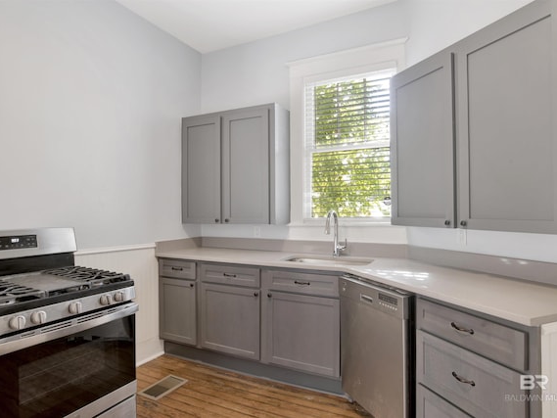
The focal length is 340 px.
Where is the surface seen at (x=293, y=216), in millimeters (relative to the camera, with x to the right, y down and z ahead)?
(141, 76, 3351)

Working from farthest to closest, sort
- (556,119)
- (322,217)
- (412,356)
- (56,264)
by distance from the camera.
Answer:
(322,217), (56,264), (412,356), (556,119)

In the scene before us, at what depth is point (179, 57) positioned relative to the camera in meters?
3.57

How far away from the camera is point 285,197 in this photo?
3.29m

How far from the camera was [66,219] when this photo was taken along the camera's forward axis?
2.46 m

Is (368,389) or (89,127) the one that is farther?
(89,127)

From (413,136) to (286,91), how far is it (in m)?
1.54

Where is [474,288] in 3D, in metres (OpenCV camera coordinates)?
(0.99, 0.40, 1.75)

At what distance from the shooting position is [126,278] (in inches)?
85.2

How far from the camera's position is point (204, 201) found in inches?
135

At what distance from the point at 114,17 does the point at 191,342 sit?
288 centimetres

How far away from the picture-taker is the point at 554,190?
4.95 feet

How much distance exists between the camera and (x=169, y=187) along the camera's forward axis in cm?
345

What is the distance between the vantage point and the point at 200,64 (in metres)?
3.88

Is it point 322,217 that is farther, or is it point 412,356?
point 322,217

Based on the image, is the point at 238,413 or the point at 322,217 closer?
the point at 238,413

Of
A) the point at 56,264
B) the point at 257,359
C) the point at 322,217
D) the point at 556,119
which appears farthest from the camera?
the point at 322,217

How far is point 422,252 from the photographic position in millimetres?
2671

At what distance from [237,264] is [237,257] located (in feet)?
0.31

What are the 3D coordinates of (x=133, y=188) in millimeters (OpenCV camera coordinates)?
(-1301, -185, 3038)

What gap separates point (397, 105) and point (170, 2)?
2.09 metres

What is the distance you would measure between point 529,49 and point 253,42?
2.66 meters

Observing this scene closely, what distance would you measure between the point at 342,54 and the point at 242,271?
7.08 feet
